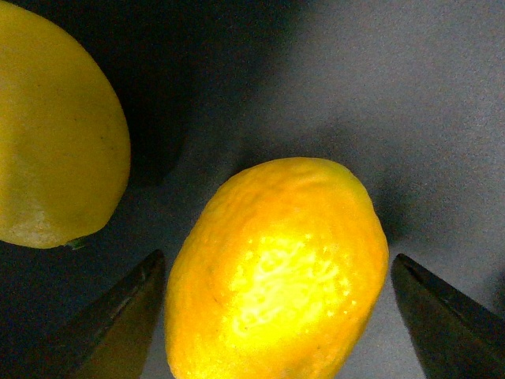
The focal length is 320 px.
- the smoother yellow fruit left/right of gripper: Left
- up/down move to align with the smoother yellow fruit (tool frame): Up 1.6 inches
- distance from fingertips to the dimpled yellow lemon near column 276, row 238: 1.3 inches
